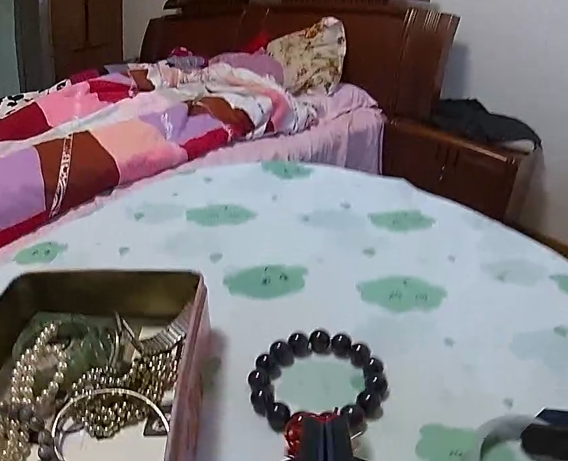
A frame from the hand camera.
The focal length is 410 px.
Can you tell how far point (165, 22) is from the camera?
244.4 centimeters.
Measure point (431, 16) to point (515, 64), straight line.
39.1 centimeters.
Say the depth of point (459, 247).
37.1 centimeters.
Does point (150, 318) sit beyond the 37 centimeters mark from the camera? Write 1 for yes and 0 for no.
0
